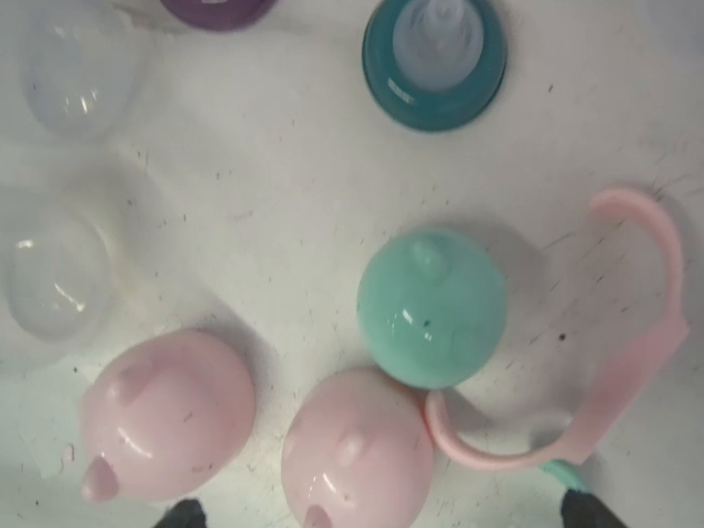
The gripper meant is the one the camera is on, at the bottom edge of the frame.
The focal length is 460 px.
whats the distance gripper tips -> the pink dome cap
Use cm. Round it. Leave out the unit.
9
